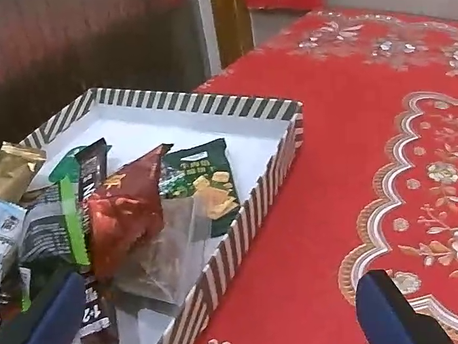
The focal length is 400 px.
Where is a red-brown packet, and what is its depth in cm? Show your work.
Position in the image: (125, 214)
Opposite edges: (104, 180), (155, 235)
Span in the image = sqrt((155 - 104)^2 + (235 - 180)^2) = 75 px
Real span: about 3.9 cm
Depth = focal length * real span / span in the image = 400 * 3.9 / 75 = 20.8 cm
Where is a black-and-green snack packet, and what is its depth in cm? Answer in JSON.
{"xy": [201, 170], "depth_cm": 29.9}
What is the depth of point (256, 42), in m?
0.835
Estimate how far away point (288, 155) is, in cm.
29.2
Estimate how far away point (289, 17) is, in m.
0.756
